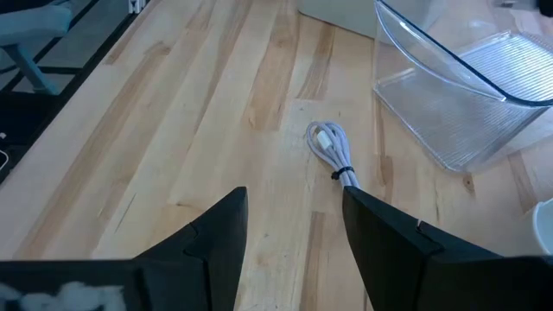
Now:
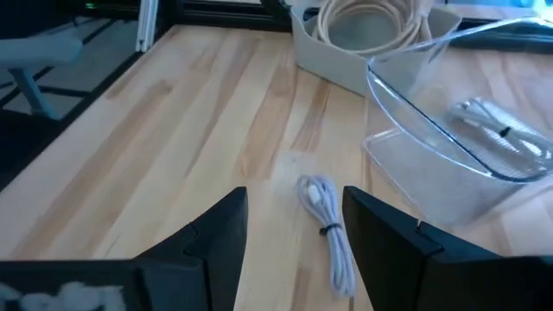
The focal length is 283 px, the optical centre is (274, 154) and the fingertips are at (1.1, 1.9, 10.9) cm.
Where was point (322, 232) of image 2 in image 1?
[334, 176]
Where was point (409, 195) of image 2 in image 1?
[422, 137]
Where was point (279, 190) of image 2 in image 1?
[288, 139]
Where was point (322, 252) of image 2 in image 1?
[335, 195]
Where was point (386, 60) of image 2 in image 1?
out of view
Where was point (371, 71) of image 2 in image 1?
[380, 1]
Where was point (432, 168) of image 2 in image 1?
[448, 104]
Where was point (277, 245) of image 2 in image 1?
[290, 193]
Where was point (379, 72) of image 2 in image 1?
[389, 4]
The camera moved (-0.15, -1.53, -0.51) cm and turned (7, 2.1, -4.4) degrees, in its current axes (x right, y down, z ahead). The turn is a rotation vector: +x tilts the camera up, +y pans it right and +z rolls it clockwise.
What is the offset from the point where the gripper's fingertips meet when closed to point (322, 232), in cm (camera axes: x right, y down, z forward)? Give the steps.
Same point in image 1: (334, 176)
Lens distortion: small
Without the rotation = (334, 176) rotated by (-7, -2.1, 4.4) degrees = (321, 215)
Shift in y = 215 - 232 = -17 px
Pixels from centre = 215 - 154 = 61 px
Depth = (focal length * move down - pixels from centre * move ahead) / shift = (283 * (-1.53) - 61 * (-0.51)) / (-17) = (-432.99 - (-31.11)) / (-17) = -401.88 / (-17) = 23.6 cm
Right of the camera = (x - centre x) * depth / focal length = (322 - 274) * 23.6 / 283 = 4.0 cm
Down from the camera = (y - centre y) * depth / focal length = (232 - 154) * 23.6 / 283 = 6.5 cm
Offset = (right, down, depth) - fingertips = (4.0, 6.5, 23.6) - (1.1, 1.9, 10.9) = (2.9, 4.6, 12.7) cm
Is that point where the fingertips would close? no
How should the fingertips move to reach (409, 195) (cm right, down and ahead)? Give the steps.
Same point in image 1: (422, 137)
Lens distortion: small, but there's too little parallax to triangulate reliably
Depth by eye ≈ 27.4 cm
Right of the camera ≈ 13.3 cm
Down from the camera ≈ 4.1 cm
Offset = (right, down, depth) - fingertips = (13.3, 4.1, 27.4) - (1.1, 1.9, 10.9) = (12.2, 2.2, 16.5) cm
Is that point where the fingertips would close? no
